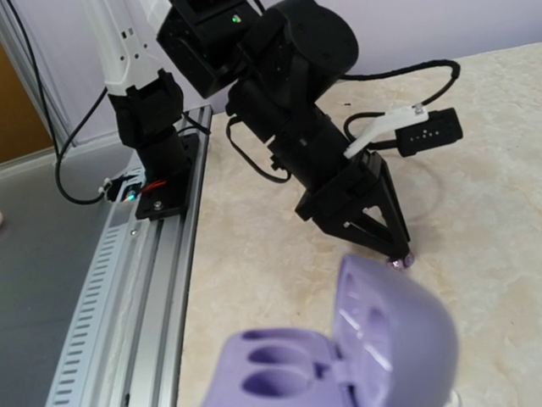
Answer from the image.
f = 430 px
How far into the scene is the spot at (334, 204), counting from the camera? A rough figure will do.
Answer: 34 cm
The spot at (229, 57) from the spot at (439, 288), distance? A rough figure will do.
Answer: 26 cm
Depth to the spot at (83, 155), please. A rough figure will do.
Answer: 76 cm
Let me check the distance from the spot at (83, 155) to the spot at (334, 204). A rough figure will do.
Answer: 58 cm
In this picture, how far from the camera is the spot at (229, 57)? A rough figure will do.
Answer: 34 cm
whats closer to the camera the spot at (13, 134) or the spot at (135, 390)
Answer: the spot at (135, 390)
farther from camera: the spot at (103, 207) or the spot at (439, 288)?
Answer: the spot at (103, 207)
